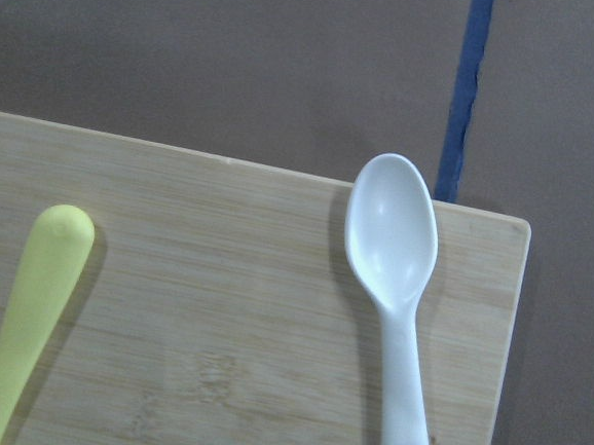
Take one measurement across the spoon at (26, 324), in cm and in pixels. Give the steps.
Real span ≈ 1.8 cm
Opposite edges: (4, 315), (50, 334)
Span in the image = sqrt((50 - 4)^2 + (334 - 315)^2) = 50 px
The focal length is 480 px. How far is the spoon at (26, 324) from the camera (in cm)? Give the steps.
Depth = focal length * real span / span in the image = 480 * 1.8 / 50 = 17.3 cm
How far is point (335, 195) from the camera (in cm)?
18.1
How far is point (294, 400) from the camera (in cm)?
17.7
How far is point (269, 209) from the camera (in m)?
0.181
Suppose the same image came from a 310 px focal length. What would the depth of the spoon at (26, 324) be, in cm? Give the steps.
Depth = focal length * real span / span in the image = 310 * 1.8 / 50 = 11.2 cm
